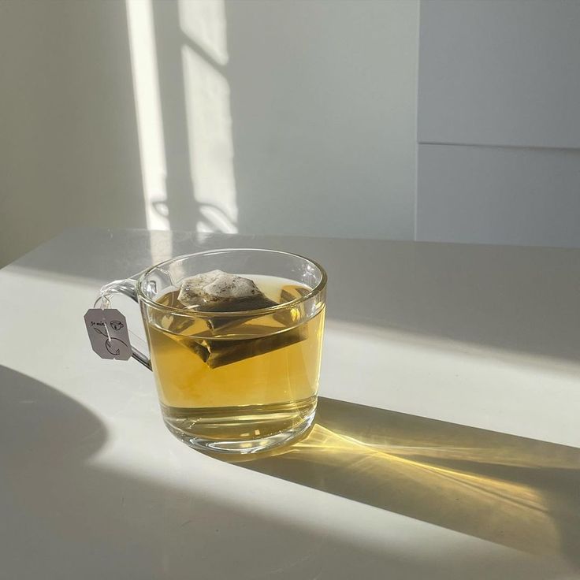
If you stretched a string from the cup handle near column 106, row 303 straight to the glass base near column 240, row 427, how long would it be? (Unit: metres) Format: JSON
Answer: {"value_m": 0.109}
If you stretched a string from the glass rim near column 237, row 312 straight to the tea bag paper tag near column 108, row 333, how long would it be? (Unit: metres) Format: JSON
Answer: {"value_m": 0.108}
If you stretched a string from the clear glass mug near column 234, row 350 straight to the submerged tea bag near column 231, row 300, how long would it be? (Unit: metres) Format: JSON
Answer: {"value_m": 0.030}
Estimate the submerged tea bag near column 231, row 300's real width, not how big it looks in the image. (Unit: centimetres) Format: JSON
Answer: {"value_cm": 5.5}
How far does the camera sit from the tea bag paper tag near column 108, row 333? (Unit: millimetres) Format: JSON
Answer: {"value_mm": 603}
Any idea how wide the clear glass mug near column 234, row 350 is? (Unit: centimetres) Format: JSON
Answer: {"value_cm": 8.6}
